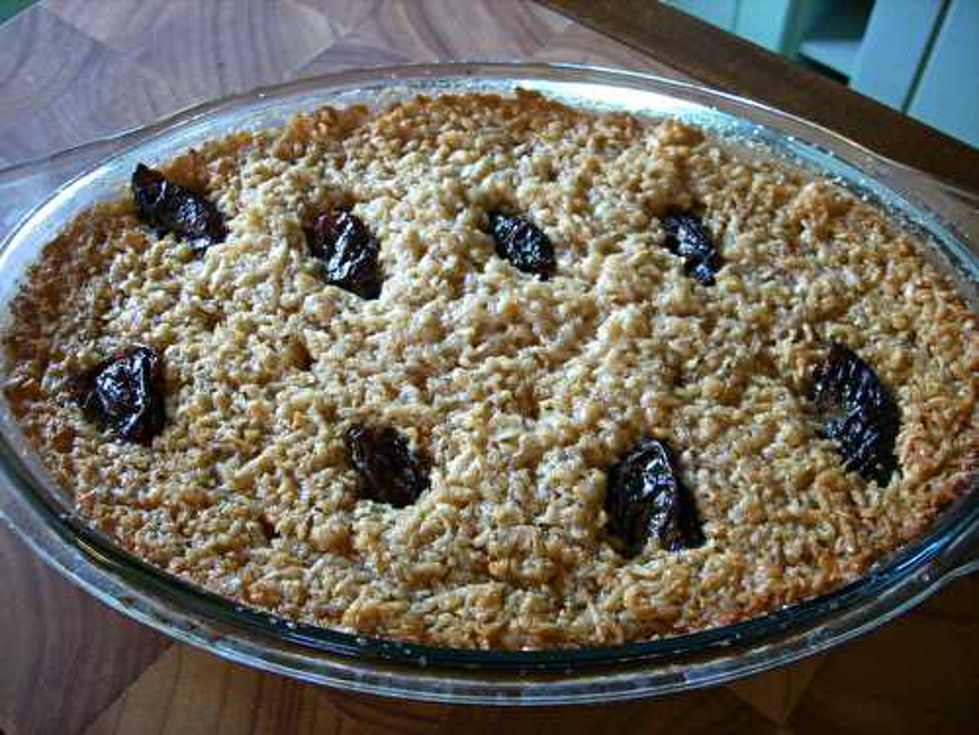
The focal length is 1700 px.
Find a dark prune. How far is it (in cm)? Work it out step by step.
Pixel: (856, 414)
Endpoints: (831, 345), (884, 483)
Span in pixels = √((884 − 831)² + (483 − 345)²) = 148 px
Physical span ≈ 3.9 cm
Distance from the camera = focal length × physical span / span in pixels = 1700 × 3.9 / 148 = 44.8 cm
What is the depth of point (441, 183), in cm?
49.9
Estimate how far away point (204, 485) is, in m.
0.441
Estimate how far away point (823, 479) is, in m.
0.438
